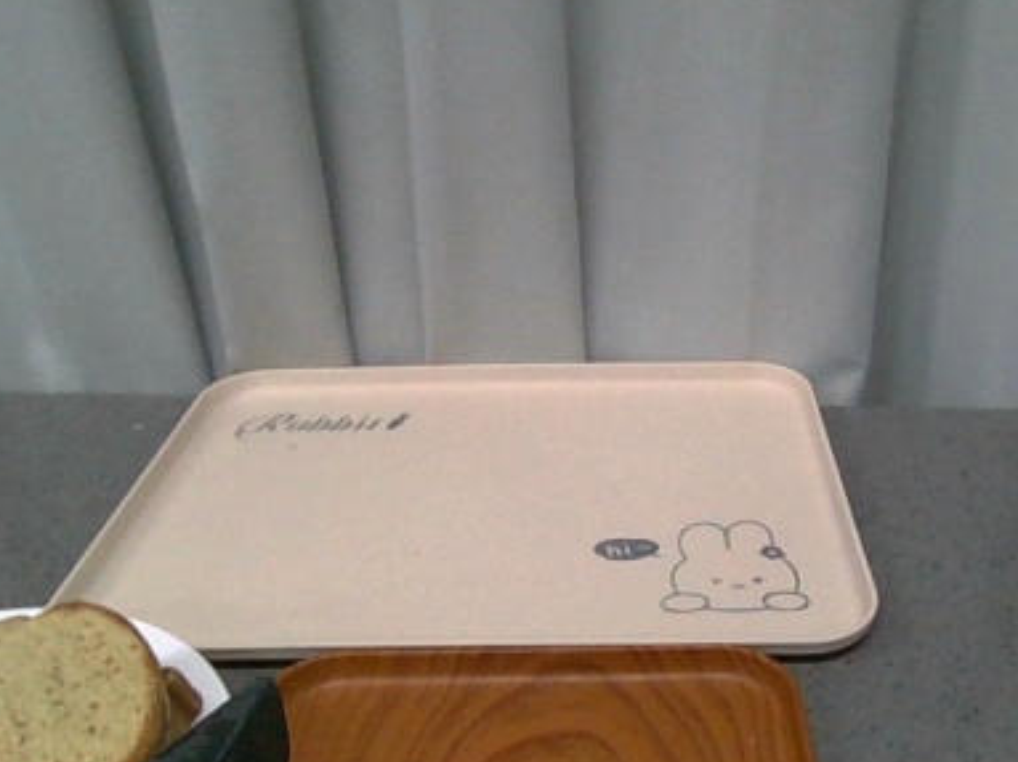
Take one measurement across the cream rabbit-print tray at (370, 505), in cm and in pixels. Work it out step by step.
True size ~ 37.6 cm
Edges: (111, 516), (845, 505)
Size in the image = sqrt((845 - 111)**2 + (516 - 505)**2) = 734 px
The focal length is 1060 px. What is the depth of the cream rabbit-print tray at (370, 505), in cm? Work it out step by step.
Distance = focal length * true size / size in the image = 1060 * 37.6 / 734 = 54.3 cm
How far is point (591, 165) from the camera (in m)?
0.602
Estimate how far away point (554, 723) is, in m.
0.423
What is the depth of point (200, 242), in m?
0.630
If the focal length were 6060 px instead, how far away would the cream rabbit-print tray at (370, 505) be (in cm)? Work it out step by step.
Distance = focal length * true size / size in the image = 6060 * 37.6 / 734 = 310.4 cm
